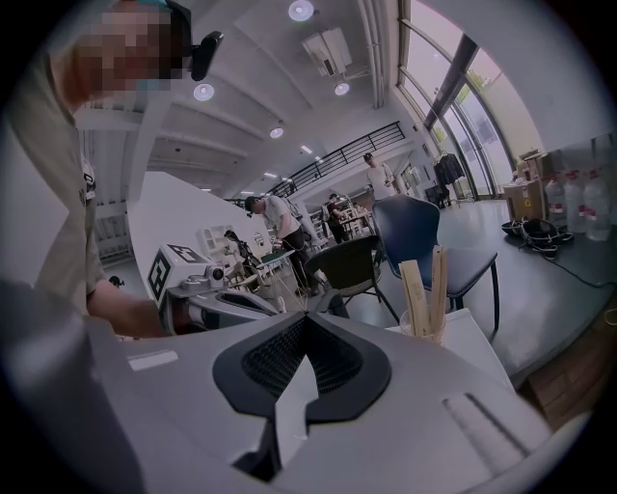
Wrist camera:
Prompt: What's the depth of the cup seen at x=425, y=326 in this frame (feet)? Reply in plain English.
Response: Estimated at 0.7 feet.

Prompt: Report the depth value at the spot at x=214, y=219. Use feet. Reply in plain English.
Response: Approximately 11.7 feet.

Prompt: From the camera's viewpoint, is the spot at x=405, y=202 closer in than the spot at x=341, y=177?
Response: yes

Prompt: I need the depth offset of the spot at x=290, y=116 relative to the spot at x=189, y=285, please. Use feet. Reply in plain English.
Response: It's 14.9 feet deeper.

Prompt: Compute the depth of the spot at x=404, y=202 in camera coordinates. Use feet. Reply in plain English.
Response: It's 2.6 feet away.

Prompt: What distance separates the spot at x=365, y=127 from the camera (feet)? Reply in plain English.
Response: Estimated at 15.0 feet.

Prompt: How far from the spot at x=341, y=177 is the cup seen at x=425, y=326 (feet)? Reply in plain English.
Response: It comes to 18.9 feet.

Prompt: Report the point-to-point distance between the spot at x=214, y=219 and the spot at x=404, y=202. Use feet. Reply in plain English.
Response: About 13.9 feet apart.

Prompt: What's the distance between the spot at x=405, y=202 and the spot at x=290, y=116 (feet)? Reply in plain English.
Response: Around 20.6 feet, point to point.

